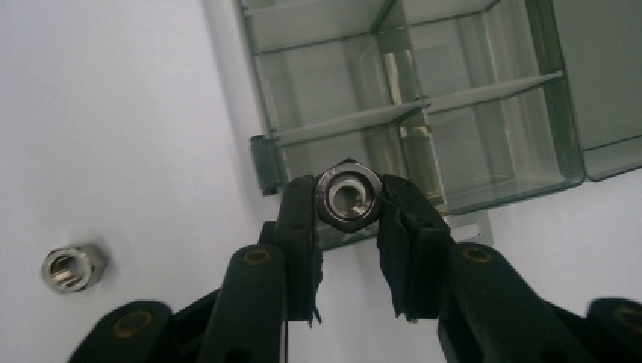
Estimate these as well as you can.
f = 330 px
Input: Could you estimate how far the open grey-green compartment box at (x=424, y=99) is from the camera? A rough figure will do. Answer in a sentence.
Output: From the look of it, the open grey-green compartment box at (x=424, y=99) is 135 millimetres from the camera.
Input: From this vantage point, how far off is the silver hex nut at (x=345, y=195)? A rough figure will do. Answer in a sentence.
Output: The range from the camera to the silver hex nut at (x=345, y=195) is 88 millimetres.
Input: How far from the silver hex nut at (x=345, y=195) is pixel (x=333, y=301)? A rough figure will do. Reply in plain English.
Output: Straight-line distance, pixel (x=333, y=301) to the silver hex nut at (x=345, y=195): 105 millimetres.
